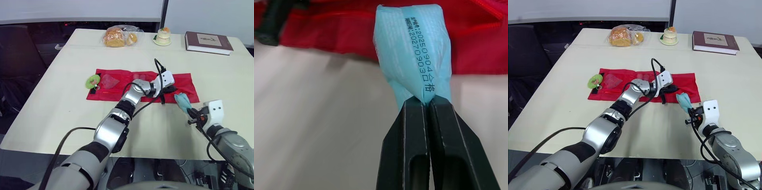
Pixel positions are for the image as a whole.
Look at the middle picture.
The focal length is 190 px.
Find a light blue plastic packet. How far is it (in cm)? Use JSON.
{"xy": [411, 47], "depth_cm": 9.8}
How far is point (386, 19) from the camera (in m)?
0.110
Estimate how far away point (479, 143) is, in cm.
6.3
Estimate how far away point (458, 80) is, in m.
0.139
